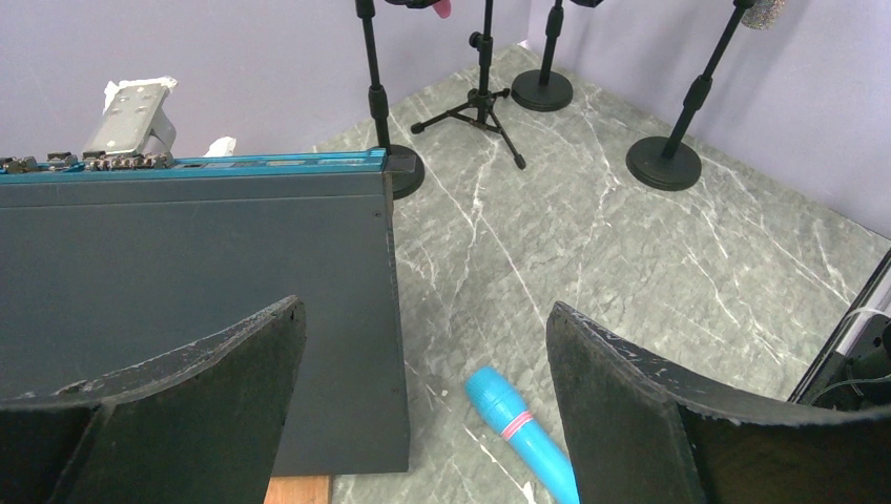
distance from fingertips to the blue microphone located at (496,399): 33 cm
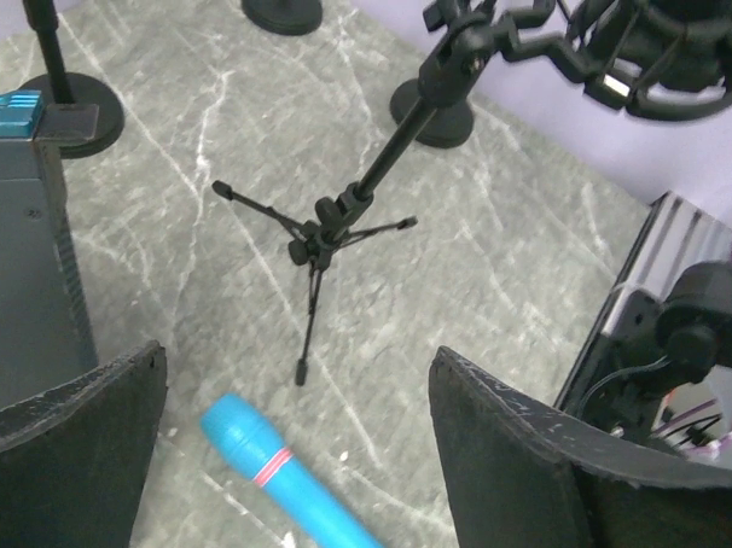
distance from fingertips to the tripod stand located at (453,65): 19 cm
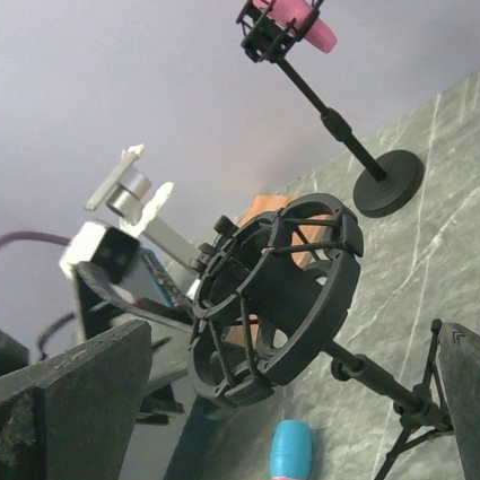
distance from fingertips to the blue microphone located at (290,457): 41 cm
